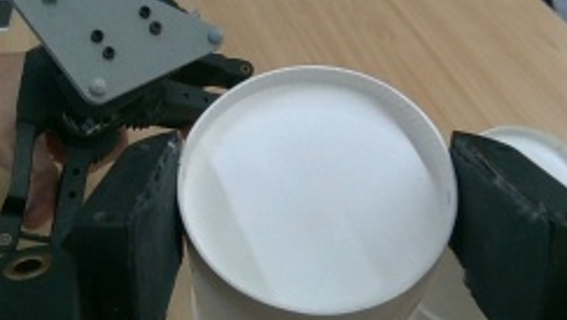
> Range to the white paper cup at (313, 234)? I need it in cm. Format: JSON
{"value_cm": 8.7}
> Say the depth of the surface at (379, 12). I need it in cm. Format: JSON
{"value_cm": 53.4}
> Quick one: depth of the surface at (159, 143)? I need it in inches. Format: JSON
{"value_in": 3.7}
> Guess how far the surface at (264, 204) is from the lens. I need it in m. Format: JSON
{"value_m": 0.090}
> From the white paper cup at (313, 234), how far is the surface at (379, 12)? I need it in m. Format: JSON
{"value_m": 0.487}
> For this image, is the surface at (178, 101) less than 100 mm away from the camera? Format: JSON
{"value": false}
